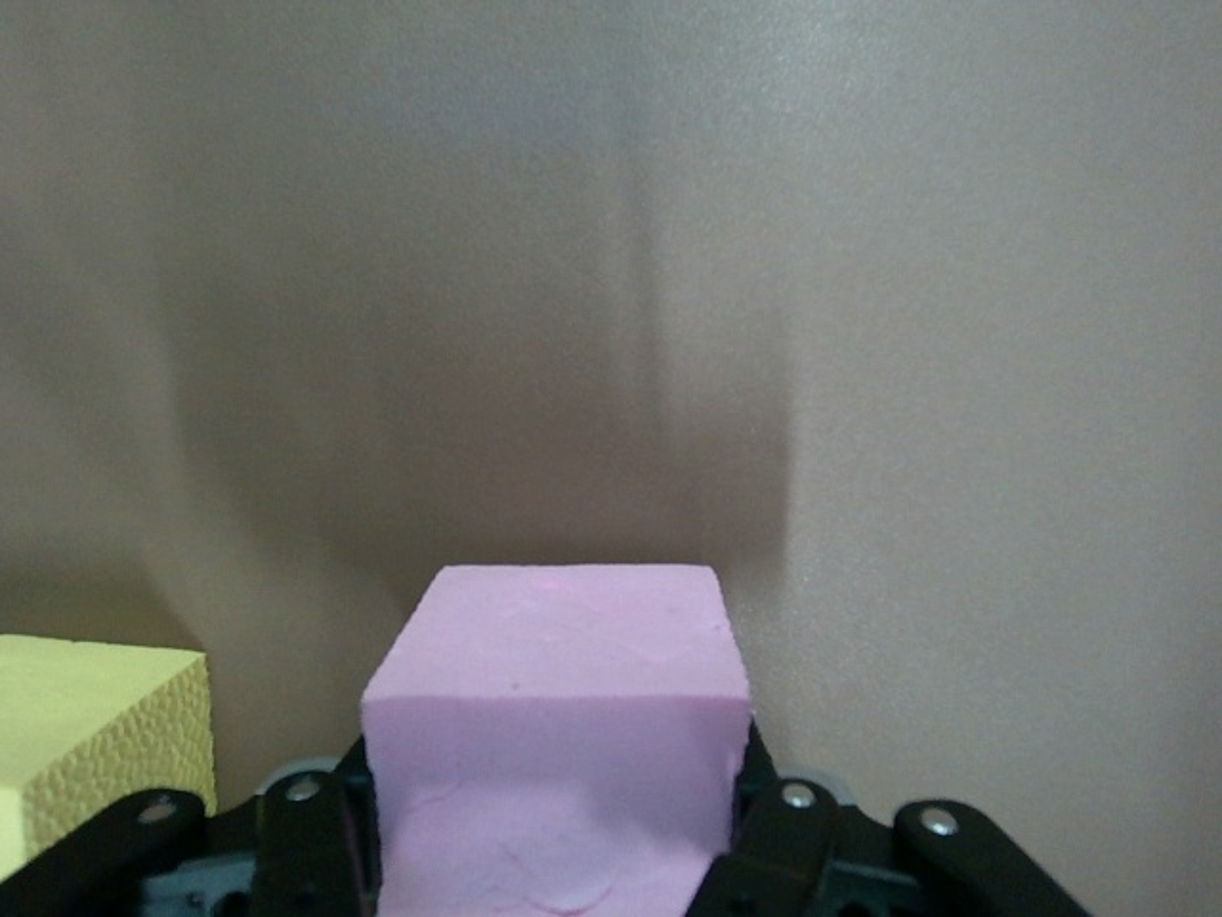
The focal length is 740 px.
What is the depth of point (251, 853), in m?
0.101
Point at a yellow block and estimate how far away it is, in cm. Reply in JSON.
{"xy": [104, 721], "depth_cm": 16.0}
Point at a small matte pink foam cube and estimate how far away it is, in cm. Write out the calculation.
Position in the image: (558, 711)
Opposite edges: (367, 741), (745, 741)
Apparent size = 745 - 367 = 378 px
Physical size: about 6.1 cm
Distance from the camera = focal length * physical size / apparent size = 740 * 6.1 / 378 = 11.9 cm
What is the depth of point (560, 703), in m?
0.116
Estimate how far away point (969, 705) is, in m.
0.184
